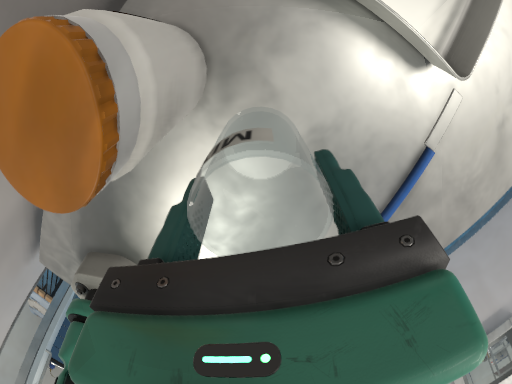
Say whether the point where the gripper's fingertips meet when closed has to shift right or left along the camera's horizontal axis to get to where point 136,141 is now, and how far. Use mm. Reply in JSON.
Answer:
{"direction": "left", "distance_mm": 52}

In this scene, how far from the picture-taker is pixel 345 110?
18.6cm

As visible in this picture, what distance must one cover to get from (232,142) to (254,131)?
0.047 feet

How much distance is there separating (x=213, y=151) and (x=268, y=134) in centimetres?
2.8

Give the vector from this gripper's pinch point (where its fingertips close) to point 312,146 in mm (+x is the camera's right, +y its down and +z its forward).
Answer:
(47, -31, 53)

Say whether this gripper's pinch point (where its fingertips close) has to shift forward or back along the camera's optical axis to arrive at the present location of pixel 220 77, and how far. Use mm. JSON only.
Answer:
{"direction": "forward", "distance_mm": 21}

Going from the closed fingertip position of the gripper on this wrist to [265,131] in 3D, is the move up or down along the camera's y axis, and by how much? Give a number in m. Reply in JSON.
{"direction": "up", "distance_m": 0.020}

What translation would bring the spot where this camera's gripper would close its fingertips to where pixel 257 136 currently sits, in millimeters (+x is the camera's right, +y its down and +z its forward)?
(-3, -16, -45)

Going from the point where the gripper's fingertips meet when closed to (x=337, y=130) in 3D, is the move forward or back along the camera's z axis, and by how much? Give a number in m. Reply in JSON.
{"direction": "forward", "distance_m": 0.044}

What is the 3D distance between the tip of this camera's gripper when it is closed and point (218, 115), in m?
0.08

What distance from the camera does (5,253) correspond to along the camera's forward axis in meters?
0.20

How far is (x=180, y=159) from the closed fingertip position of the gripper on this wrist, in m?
0.10

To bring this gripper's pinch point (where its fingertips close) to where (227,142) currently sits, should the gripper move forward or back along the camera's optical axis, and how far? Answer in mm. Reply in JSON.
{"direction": "back", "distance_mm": 41}

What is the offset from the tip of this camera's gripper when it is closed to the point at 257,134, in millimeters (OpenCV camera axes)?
(-3, -17, -43)

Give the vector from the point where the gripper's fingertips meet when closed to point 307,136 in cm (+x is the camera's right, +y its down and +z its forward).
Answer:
(4.2, -3.9, 4.8)

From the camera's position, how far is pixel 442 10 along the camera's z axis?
0.395ft

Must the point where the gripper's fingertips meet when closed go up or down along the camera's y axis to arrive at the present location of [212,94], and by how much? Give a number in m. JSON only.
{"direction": "up", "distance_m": 0.070}

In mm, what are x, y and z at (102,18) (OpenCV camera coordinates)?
(-59, -67, 60)

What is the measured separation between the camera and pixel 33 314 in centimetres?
178.3
